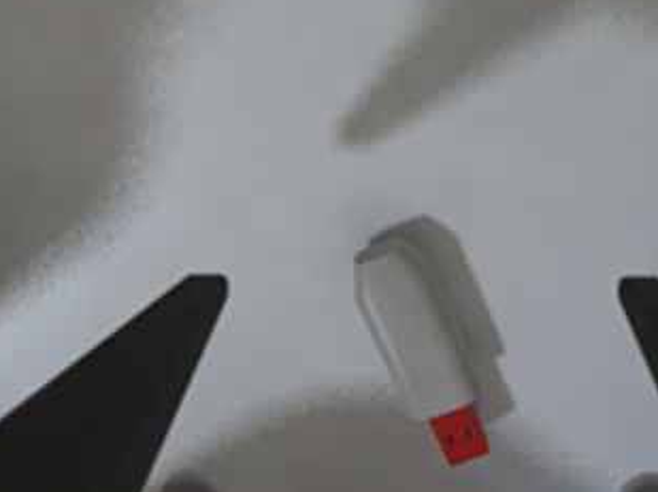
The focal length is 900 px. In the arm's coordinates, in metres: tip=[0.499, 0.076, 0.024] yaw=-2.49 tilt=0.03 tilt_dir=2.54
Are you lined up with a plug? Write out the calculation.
Plug: pixel (420, 346)
Going straight down, the gripper lands at: (422, 211)
Error right in the picture ≈ 0.000 m
Error up in the picture ≈ -0.021 m
Picture right, in the arm's axes = (cos(yaw), sin(yaw)) = (cos(-2.49), sin(-2.49)) = (-0.795, -0.606)
Picture up, in the arm's axes = (-sin(yaw), cos(yaw)) = (0.606, -0.795)
Move = error right × picture right + error up × picture up = 0.000 × (-0.795, -0.606) + (-0.021) × (0.606, -0.795) = (-0.013, 0.017) m
Goal = tip + move = (0.499, 0.076) + (-0.013, 0.017) = (0.486, 0.093) m
Length of the move = √((-0.013)² + 0.017²) = 0.021 m
Lined up (within 0.02 m)? 0.021 ≥ 0.02, so no
